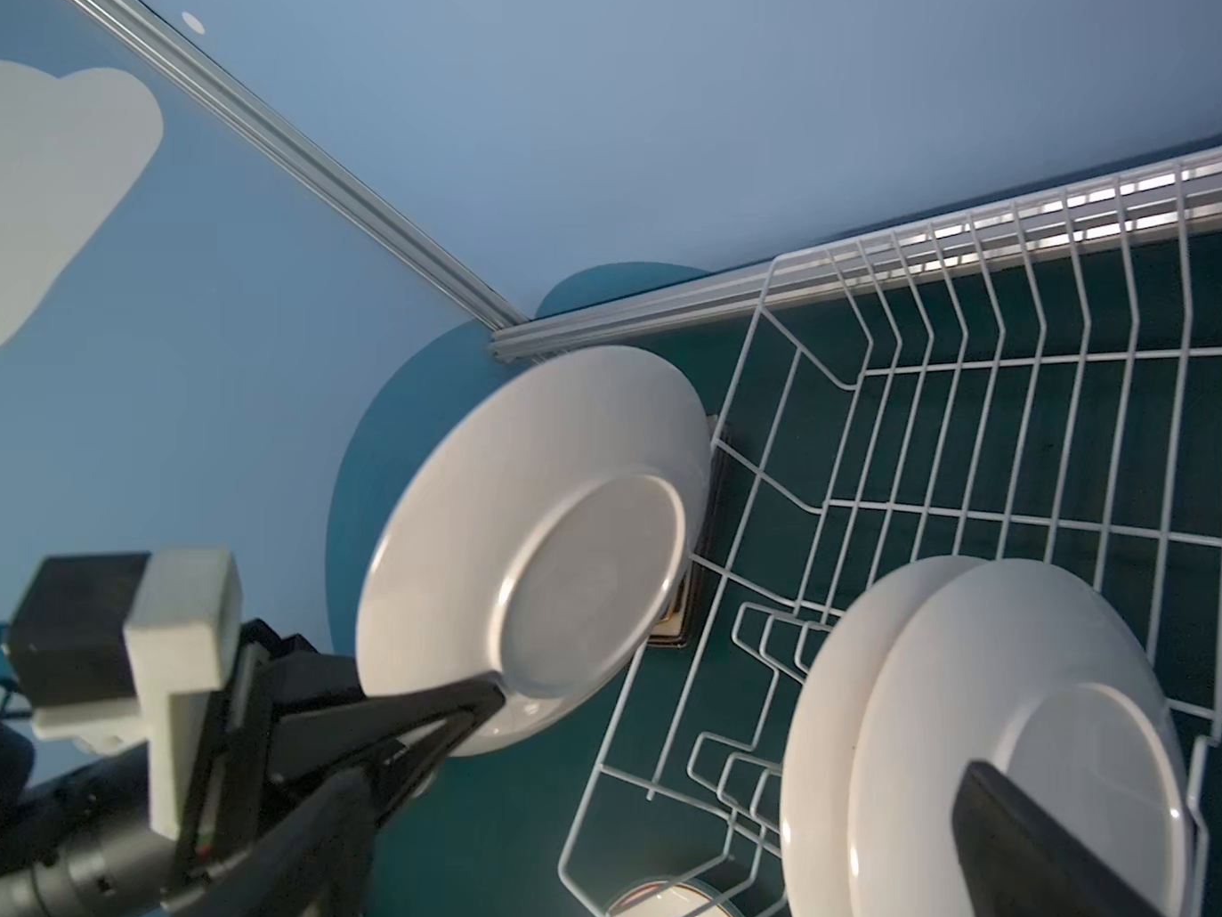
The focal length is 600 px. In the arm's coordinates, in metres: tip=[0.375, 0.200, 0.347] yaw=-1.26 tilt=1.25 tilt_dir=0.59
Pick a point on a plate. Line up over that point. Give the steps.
Plate: pixel (1015, 680)
Where the gripper would land: (1072, 911)
Gap right in the image: about 0.031 m (as if seen from straight overhead; perspective puts the point's pixel left of the landing spot)
Gap up in the image: about 0.060 m
Image right, in the arm's axes = (cos(yaw), sin(yaw)) = (cos(-1.26), sin(-1.26)) = (0.306, -0.952)
Image up, in the arm's axes = (-sin(yaw), cos(yaw)) = (0.952, 0.306)
Move = gap right * image right + gap up * image up = 0.031 * (0.306, -0.952) + 0.060 * (0.952, 0.306) = (0.067, -0.011) m
Target = tip + move = (0.375, 0.200) + (0.067, -0.011) = (0.442, 0.189) m
Length of the move = sqrt(0.067^2 + (-0.011)^2) = 0.068 m
Lined up to begin with (within 0.02 m)? 0.068 >= 0.02, so no
